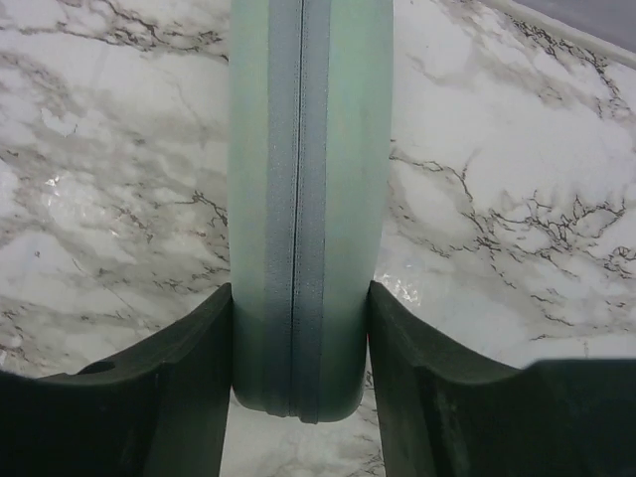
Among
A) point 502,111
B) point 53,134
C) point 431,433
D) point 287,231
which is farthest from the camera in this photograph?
point 502,111

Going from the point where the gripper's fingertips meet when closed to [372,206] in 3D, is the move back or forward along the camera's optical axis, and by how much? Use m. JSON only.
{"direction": "back", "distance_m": 0.021}

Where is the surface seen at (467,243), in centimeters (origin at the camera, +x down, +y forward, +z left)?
(0.2, 19.9, -7.5)

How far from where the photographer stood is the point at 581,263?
208 millimetres

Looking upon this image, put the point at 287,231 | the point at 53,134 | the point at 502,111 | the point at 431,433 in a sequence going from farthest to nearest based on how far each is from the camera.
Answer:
1. the point at 502,111
2. the point at 53,134
3. the point at 287,231
4. the point at 431,433

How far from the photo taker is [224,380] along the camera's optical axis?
0.114 m

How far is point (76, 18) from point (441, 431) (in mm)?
214

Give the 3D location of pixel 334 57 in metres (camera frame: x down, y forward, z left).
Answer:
(-0.055, 0.117, -0.004)

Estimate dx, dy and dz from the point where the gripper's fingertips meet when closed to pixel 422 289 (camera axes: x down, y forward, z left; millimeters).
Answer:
(5, 48, -58)

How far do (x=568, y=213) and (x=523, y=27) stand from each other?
0.328ft

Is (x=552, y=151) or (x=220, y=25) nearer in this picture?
(x=220, y=25)

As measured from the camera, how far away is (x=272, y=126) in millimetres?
119

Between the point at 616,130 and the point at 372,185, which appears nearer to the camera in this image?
the point at 372,185

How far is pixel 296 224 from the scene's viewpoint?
0.400 feet

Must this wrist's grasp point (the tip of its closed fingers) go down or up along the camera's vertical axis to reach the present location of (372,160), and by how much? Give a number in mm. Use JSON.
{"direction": "up", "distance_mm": 45}

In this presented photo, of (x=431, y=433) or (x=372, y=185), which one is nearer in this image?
(x=431, y=433)

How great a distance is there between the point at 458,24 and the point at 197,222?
163 mm

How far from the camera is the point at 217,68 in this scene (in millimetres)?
181

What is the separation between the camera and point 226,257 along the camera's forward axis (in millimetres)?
185

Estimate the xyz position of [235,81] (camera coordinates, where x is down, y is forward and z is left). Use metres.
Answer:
(-0.049, 0.120, 0.026)

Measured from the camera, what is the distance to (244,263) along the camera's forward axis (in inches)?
4.94

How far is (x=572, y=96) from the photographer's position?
0.204 meters

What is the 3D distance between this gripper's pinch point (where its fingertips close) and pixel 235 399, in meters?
0.075

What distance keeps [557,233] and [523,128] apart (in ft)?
0.191

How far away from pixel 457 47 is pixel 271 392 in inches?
7.22

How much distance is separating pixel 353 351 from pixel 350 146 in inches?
2.64

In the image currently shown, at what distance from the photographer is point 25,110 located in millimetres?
171
